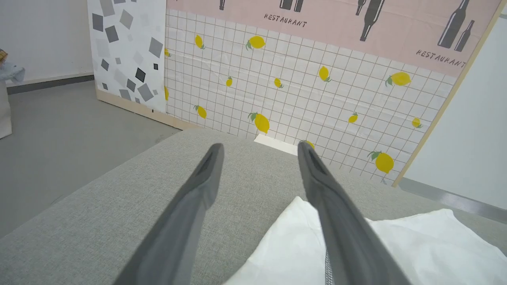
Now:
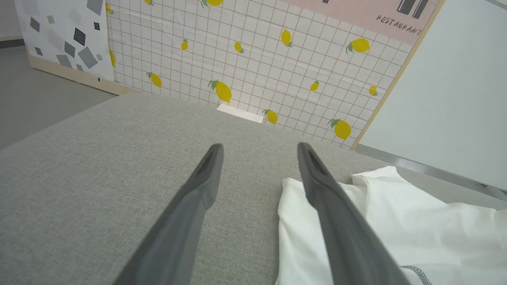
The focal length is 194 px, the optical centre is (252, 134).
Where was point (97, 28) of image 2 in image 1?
[156, 68]
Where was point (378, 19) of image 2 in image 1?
[418, 54]
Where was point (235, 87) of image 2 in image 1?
[273, 119]
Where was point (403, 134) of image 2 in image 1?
[453, 168]
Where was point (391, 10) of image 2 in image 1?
[432, 45]
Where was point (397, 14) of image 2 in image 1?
[437, 48]
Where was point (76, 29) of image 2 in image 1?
[138, 69]
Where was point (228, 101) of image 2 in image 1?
[266, 132]
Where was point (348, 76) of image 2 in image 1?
[388, 109]
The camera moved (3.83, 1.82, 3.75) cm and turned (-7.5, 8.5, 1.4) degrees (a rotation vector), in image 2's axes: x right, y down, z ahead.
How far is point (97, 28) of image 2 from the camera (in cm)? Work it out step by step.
Same point in image 1: (156, 68)
Lens distortion: too large to triangulate
Depth by eye ≈ 86.1 cm
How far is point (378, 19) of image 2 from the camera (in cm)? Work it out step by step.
Same point in image 1: (418, 54)
Lens distortion: too large to triangulate
Depth by eye ≈ 68.7 cm
